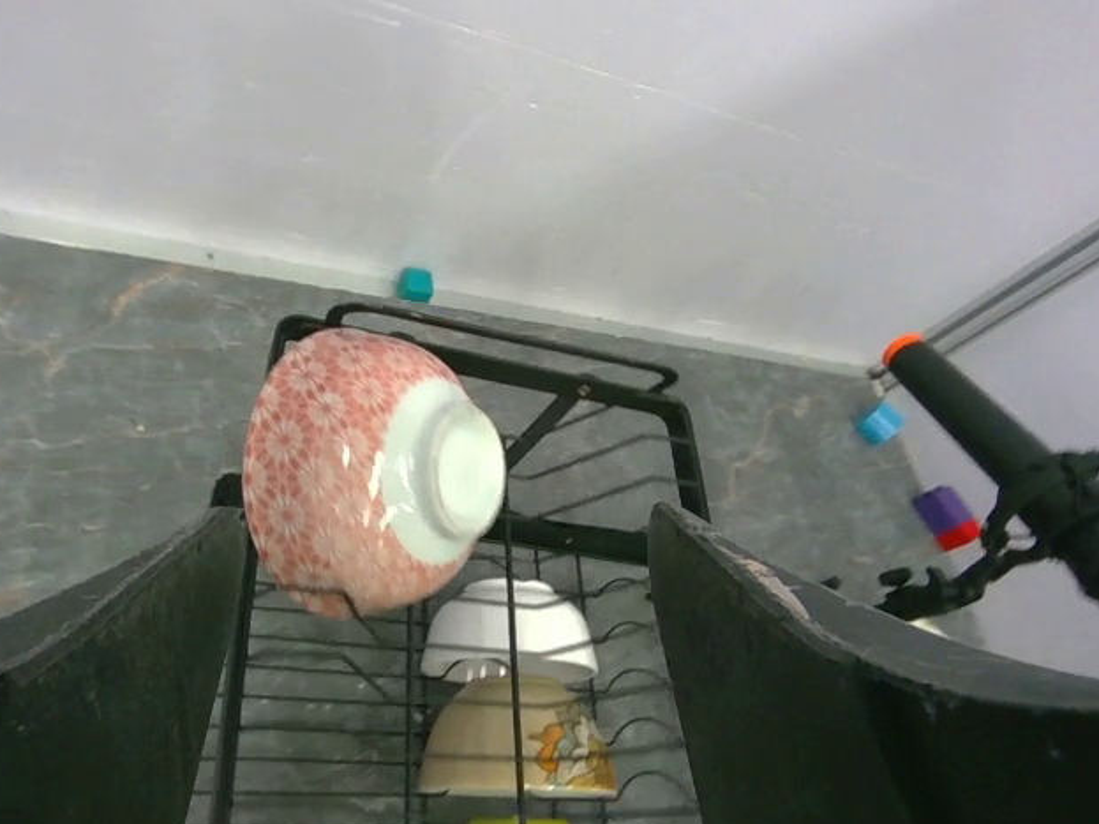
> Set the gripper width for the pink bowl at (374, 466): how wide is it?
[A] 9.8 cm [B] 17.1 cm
A
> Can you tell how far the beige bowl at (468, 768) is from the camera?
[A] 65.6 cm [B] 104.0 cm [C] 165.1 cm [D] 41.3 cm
D
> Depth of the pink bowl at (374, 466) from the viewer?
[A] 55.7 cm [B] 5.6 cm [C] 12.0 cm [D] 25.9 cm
D
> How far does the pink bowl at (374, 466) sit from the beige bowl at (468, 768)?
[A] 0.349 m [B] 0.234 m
B
